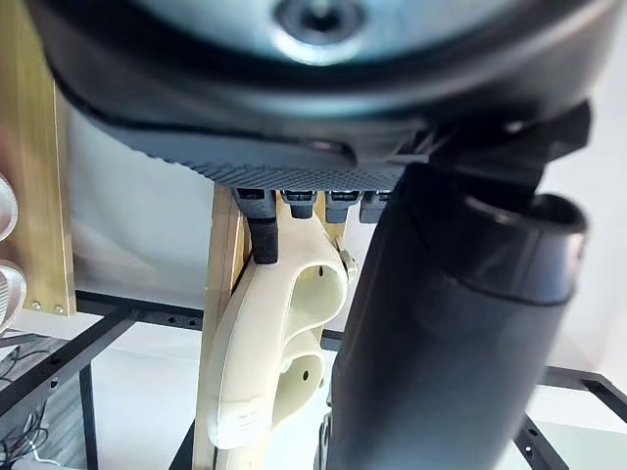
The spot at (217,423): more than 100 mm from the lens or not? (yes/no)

yes

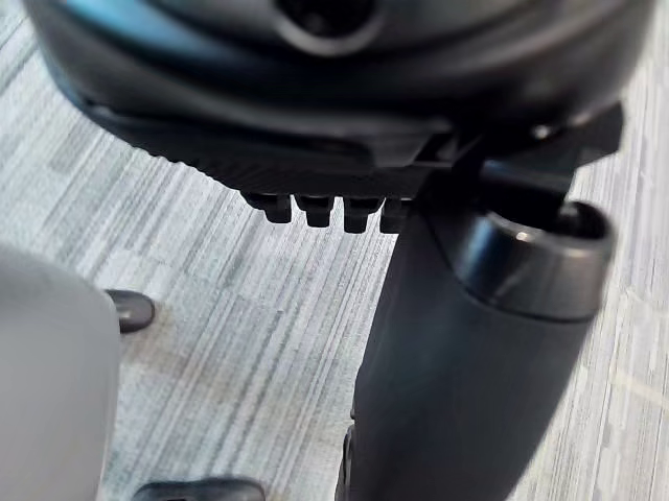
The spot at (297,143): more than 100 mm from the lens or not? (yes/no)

no

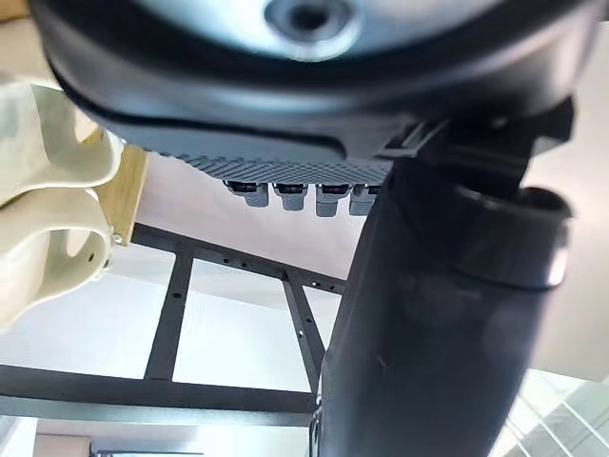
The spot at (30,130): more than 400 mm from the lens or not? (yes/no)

no

